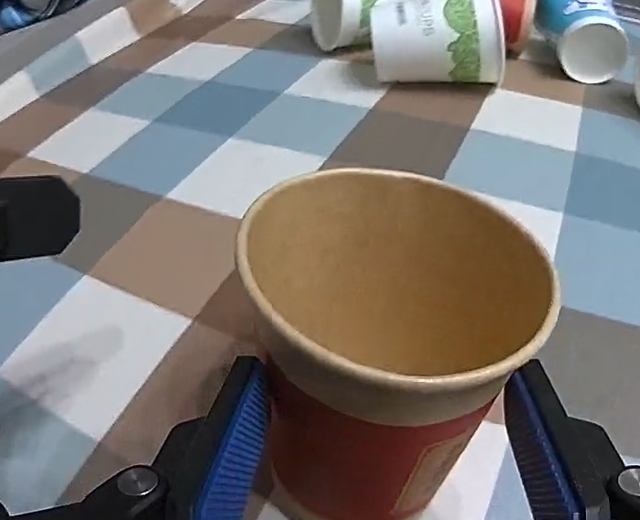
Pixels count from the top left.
**Where in the image can you see a red cup?**
<396, 350>

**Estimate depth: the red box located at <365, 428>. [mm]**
Not visible

